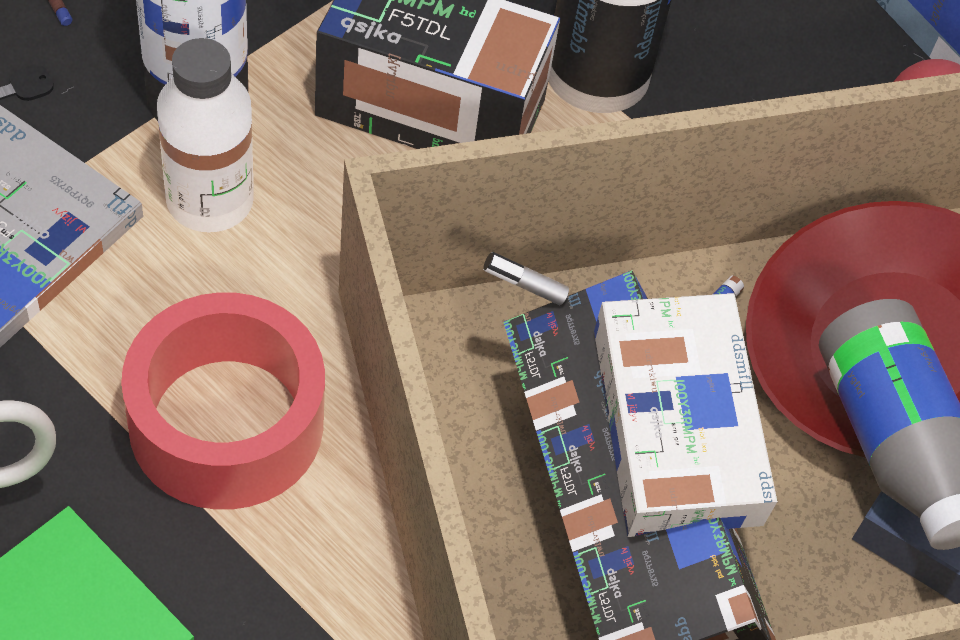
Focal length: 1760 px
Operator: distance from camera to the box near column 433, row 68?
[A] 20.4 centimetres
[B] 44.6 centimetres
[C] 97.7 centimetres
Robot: C
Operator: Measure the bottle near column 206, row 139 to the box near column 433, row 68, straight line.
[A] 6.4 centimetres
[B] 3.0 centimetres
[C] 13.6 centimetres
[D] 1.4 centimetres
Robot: C
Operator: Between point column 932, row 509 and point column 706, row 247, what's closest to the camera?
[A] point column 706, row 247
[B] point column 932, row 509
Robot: B
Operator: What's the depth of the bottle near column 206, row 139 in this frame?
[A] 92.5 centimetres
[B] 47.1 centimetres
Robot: A
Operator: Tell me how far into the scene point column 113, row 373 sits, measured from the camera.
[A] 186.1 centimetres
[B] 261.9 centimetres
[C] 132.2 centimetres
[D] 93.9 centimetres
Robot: D
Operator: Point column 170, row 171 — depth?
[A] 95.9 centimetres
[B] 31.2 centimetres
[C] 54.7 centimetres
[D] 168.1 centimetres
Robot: A
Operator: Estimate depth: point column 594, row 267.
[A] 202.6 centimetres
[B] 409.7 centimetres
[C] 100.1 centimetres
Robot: C
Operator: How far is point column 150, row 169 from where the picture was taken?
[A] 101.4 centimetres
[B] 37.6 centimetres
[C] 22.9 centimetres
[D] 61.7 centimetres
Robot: A
